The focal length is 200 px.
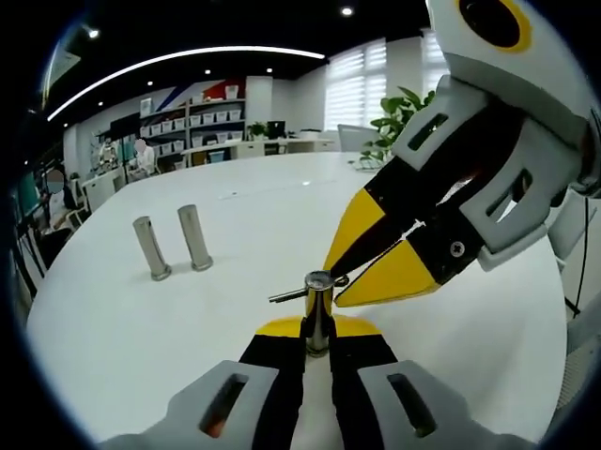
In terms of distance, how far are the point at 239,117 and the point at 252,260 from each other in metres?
5.10

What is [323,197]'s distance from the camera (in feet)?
1.25

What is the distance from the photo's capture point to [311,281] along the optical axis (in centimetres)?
9.2

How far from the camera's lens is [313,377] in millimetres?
96

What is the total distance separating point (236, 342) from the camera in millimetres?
114

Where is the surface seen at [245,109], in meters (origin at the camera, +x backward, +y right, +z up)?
(-4.146, -1.701, 3.028)

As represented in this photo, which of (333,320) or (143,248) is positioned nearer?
(333,320)

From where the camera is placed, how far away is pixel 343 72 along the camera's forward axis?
3004 mm

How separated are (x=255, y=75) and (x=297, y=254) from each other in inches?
228.52

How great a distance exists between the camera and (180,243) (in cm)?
22.0

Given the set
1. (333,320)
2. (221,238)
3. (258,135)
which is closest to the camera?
(333,320)

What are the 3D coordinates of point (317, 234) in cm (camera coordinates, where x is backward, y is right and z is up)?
(-25.0, 0.6, -0.7)

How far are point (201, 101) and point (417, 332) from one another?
5407 mm

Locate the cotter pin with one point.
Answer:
(287,294)

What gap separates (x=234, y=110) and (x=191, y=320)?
17.301 feet

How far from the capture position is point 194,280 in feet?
0.54

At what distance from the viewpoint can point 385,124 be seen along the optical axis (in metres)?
0.62

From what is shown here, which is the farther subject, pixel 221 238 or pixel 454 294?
pixel 221 238
